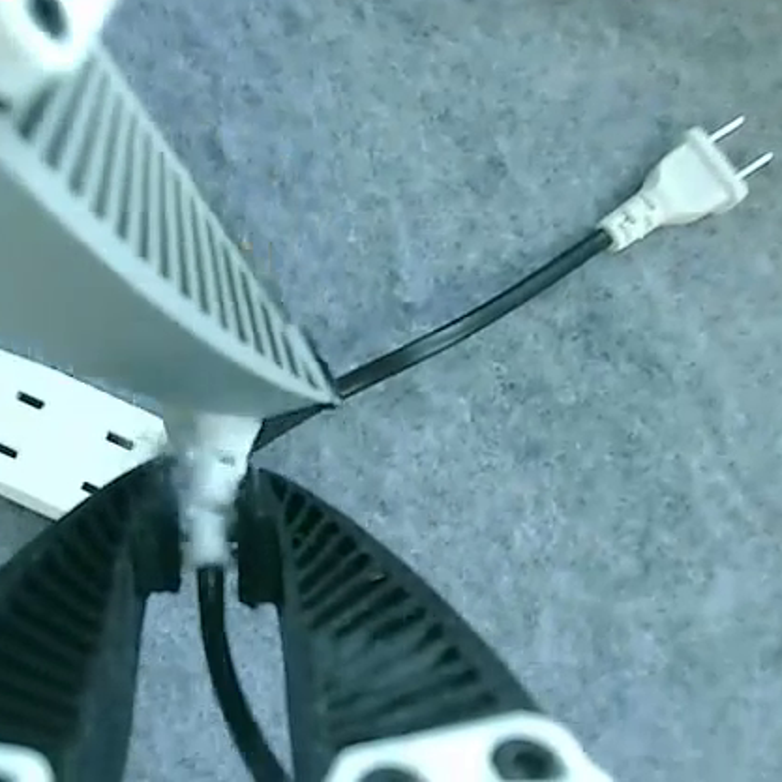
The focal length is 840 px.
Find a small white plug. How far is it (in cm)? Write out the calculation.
Pixel: (696, 182)
Edge pixels: (658, 164), (711, 214)
Size in the image = √((711 − 658)² + (214 − 164)²) = 73 px
Real size ≈ 2.0 cm
Depth = focal length × real size / size in the image = 840 × 2.0 / 73 = 23.0 cm
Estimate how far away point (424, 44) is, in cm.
24.5
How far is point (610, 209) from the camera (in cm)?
23.7
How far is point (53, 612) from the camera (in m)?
0.094
